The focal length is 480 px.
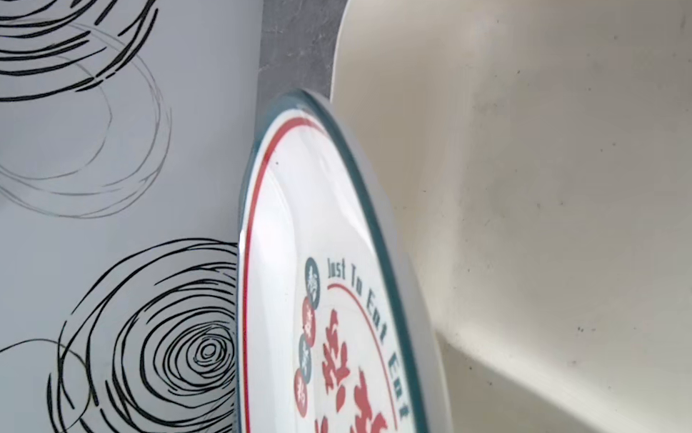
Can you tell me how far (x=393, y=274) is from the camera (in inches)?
3.35

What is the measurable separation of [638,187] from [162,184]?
609 mm

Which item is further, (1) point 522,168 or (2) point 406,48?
(2) point 406,48

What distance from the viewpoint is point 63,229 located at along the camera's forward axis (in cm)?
64.7

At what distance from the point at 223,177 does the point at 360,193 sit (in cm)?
63.4

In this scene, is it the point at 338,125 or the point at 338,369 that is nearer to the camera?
the point at 338,125

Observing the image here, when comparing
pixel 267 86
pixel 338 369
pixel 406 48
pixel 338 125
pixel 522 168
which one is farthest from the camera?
pixel 267 86

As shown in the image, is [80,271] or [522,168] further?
[80,271]

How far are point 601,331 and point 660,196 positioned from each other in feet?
0.21

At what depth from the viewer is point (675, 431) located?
16.6 centimetres

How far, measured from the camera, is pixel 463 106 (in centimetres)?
27.9

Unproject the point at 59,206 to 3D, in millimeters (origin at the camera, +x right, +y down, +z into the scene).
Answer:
(-315, -10, 642)

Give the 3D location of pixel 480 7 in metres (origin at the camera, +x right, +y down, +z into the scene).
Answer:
(0.075, -0.108, 0.254)

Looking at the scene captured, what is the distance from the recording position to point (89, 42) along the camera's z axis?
62.9 cm

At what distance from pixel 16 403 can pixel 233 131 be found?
38.5 cm

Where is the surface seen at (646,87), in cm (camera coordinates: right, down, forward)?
(12.7, -5.1, 17.9)

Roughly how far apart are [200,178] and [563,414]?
1.899 ft

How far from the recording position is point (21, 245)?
0.63 m

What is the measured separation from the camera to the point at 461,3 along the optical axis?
0.25m

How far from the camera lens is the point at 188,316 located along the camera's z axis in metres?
0.72

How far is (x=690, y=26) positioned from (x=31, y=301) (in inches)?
27.52

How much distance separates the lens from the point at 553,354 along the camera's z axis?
0.714ft

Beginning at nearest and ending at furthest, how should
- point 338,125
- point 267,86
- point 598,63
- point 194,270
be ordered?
point 338,125 → point 598,63 → point 267,86 → point 194,270
